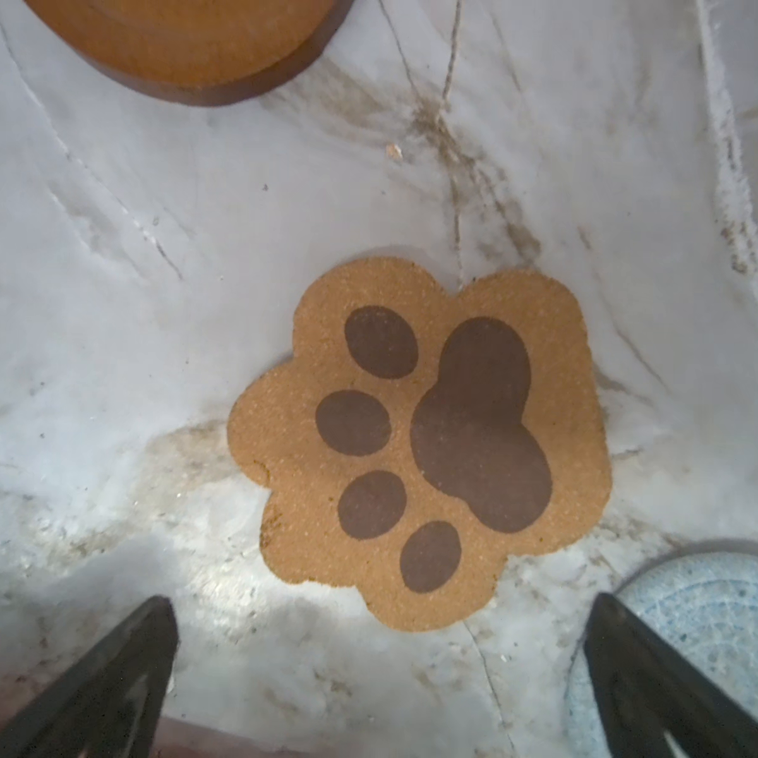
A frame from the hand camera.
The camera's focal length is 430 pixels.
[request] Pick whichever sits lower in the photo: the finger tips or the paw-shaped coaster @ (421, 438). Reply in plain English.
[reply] In the photo, the finger tips appear lower than the paw-shaped coaster @ (421, 438).
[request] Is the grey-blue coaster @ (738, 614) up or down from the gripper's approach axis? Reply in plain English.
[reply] The gripper should go down.
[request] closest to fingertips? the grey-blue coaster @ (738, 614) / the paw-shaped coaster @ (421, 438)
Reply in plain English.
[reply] My pick is the paw-shaped coaster.
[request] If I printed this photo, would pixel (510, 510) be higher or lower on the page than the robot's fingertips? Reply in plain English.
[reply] In the photo, pixel (510, 510) appears higher than the robot's fingertips.
